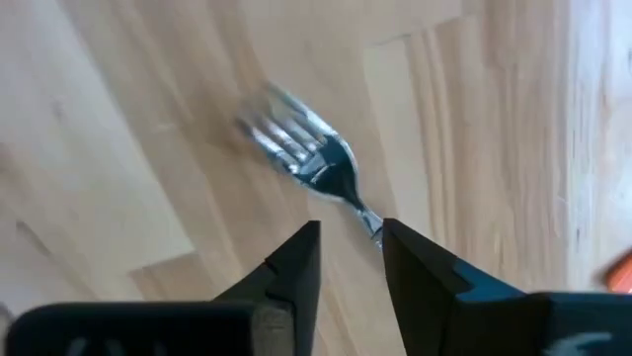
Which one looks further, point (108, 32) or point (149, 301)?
point (149, 301)

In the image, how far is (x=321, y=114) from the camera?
0.399 ft

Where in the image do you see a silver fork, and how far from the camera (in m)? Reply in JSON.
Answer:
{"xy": [307, 157], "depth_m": 0.127}

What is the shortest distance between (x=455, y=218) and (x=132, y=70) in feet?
0.46

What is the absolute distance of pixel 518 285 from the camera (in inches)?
6.30

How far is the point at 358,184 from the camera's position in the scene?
0.13 metres

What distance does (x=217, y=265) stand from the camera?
141 mm

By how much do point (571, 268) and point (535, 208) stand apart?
0.145ft

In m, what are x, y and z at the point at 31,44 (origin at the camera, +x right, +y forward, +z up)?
(-0.096, 0.105, 0.044)

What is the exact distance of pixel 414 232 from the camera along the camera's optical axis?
93 mm

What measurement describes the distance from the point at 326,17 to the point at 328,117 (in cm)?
3.4

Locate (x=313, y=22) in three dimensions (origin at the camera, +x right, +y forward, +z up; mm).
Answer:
(-3, 110, 54)

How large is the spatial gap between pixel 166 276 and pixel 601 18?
202 mm

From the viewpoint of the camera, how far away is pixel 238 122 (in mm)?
120

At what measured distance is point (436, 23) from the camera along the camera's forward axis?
0.11m

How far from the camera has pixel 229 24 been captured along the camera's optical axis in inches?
4.25

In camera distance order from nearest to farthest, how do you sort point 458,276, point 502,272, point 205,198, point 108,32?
point 458,276, point 108,32, point 205,198, point 502,272
